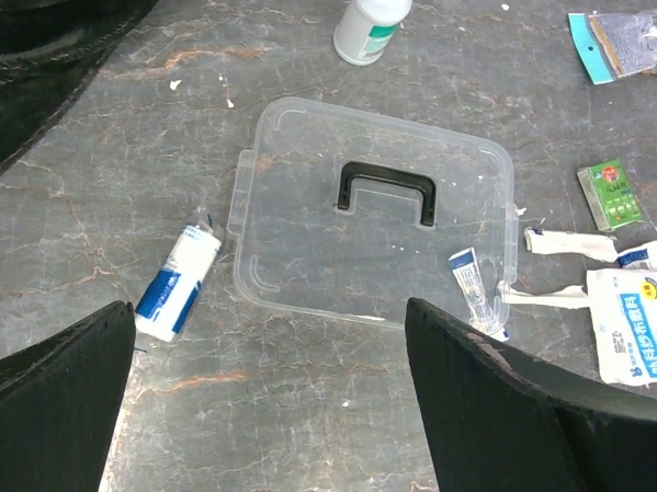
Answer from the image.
would the green packet at (607,191) be more than 6 centimeters across -> no
From where the camera stands, is the teal packet at (620,39) or the white bottle at (367,36) closer? Answer in a sentence. -> Comparing how far the teal packet at (620,39) and the white bottle at (367,36) are from the camera, the nearer is the white bottle.
The green packet at (607,191) length? Roughly is fine. Answer in a sentence. -> The object referred to as the green packet at (607,191) is roughly 6 centimeters long.
Give me the direct distance from the green packet at (607,191) to the white bottle at (367,36). Roughly is fine. Answer in a sentence. -> From the green packet at (607,191) to the white bottle at (367,36) it is 25 centimeters.
